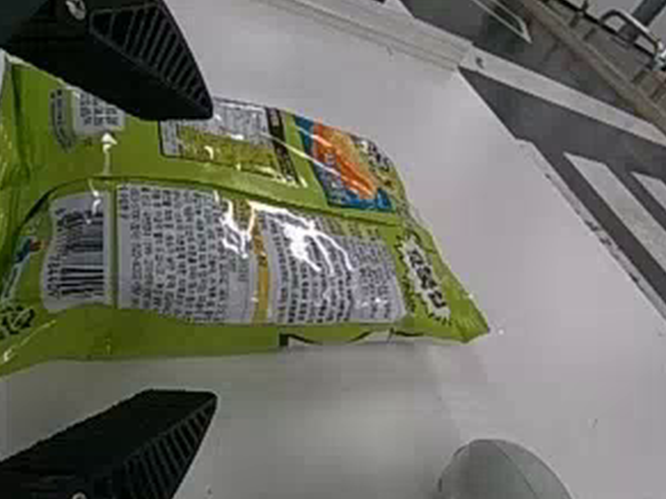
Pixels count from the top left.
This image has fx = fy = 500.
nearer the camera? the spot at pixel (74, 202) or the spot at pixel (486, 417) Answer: The spot at pixel (74, 202)
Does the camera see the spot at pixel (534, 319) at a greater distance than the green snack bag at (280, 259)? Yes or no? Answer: Yes
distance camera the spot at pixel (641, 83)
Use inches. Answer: 249.9 in
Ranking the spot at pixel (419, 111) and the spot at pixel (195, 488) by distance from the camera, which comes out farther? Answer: The spot at pixel (419, 111)
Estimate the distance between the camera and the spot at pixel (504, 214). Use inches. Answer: 18.2 in
